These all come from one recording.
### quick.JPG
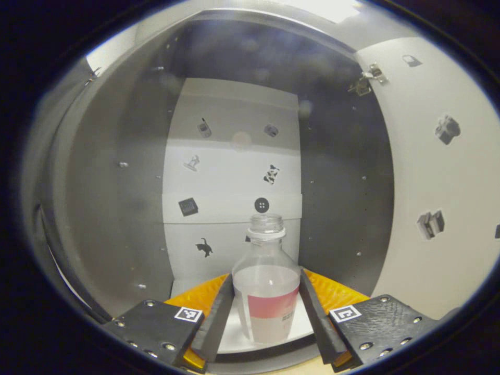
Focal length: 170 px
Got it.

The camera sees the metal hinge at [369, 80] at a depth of twenty-one centimetres.
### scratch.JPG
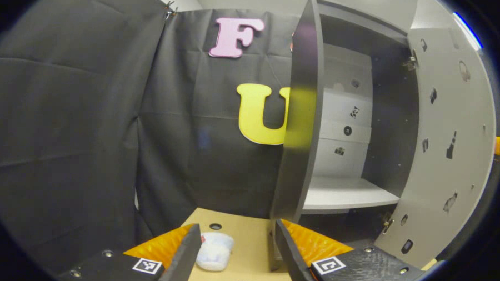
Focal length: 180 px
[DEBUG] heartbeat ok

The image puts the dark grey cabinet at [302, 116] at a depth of forty-seven centimetres.
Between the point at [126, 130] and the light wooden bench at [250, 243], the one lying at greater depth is the point at [126, 130].
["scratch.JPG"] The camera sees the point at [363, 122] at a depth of sixty-seven centimetres.
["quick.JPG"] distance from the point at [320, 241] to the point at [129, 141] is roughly forty-six centimetres
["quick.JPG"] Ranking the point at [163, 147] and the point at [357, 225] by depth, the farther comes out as the point at [163, 147].
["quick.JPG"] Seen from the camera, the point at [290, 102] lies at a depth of forty-nine centimetres.
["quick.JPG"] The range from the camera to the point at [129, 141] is fifteen centimetres.
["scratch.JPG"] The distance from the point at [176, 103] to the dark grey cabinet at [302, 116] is sixty-six centimetres.
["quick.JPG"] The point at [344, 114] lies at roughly thirty centimetres from the camera.
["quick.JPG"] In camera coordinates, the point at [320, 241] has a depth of thirty-eight centimetres.
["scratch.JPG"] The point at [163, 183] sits eighty-eight centimetres from the camera.
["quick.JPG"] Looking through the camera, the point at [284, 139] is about forty-seven centimetres away.
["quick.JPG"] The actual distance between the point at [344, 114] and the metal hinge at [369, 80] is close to twelve centimetres.
